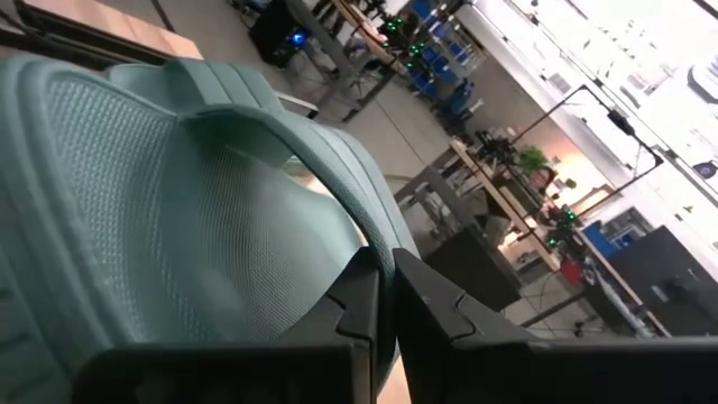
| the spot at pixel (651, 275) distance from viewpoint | 2.54 meters. |
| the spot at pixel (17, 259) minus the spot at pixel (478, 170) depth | -2.84 meters. |
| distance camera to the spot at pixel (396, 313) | 0.09 meters. |
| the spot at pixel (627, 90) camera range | 3.91 meters. |
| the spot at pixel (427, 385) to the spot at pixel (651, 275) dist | 3.25 meters. |
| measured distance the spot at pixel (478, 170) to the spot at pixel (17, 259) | 3.03 meters. |
